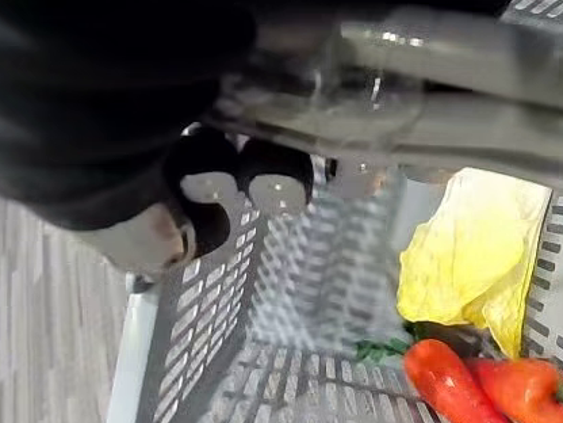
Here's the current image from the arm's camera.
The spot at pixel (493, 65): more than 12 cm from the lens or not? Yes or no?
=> No.
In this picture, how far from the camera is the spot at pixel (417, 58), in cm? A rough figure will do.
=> It's 6 cm away.
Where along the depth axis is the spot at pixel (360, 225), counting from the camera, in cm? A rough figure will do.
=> 33 cm or so.
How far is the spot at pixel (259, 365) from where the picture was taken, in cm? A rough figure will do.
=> About 31 cm from the camera.
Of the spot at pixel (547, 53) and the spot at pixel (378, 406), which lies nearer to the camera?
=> The spot at pixel (547, 53) is nearer.
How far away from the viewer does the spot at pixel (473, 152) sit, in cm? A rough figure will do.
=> About 7 cm.
